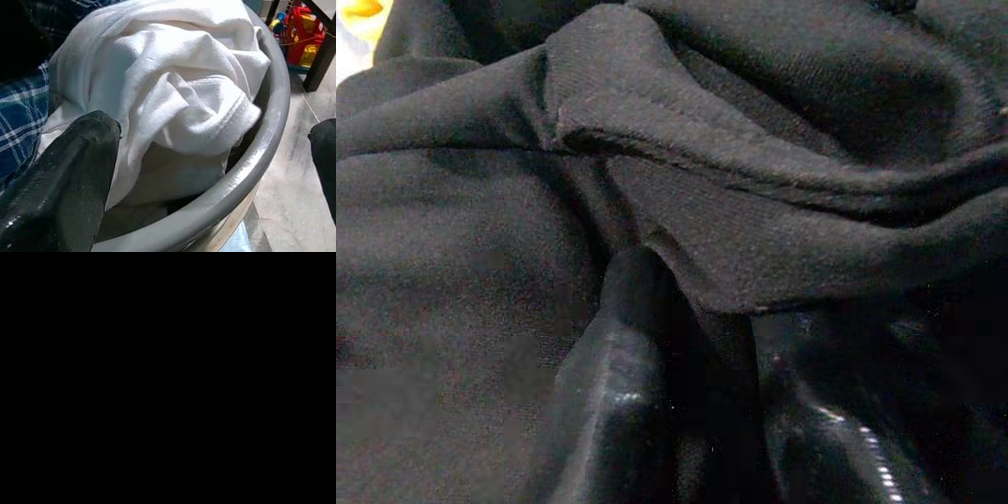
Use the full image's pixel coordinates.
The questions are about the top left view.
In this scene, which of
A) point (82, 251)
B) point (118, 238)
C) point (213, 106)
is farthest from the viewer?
point (213, 106)

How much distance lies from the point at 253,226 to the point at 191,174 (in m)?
0.633

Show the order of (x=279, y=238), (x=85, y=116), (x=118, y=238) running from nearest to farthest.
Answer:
(x=85, y=116) < (x=118, y=238) < (x=279, y=238)

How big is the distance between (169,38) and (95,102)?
4.8cm

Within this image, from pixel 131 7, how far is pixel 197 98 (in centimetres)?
5.8

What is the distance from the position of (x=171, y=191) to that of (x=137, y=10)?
0.097m

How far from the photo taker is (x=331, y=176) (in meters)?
0.086

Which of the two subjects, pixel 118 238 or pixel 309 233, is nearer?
pixel 118 238

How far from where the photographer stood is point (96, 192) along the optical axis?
0.278 feet

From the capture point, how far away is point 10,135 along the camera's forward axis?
0.417 ft

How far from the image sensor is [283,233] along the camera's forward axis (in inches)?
28.05

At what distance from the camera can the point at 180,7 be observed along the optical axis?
16.5cm

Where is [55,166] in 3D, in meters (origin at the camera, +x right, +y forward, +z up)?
(-0.025, 0.070, -0.009)

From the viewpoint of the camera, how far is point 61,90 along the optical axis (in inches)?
6.68

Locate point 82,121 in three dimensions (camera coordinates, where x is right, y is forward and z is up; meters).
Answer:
(-0.025, 0.091, 0.001)

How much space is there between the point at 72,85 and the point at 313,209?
2.491ft

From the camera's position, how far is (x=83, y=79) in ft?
0.509

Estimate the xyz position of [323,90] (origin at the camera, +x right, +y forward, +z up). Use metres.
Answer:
(0.540, 1.009, 0.125)

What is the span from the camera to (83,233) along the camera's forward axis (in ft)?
0.253

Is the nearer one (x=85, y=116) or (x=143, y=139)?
(x=85, y=116)

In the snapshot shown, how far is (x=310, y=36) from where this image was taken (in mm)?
976

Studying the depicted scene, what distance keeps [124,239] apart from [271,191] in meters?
0.727

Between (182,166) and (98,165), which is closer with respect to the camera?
(98,165)
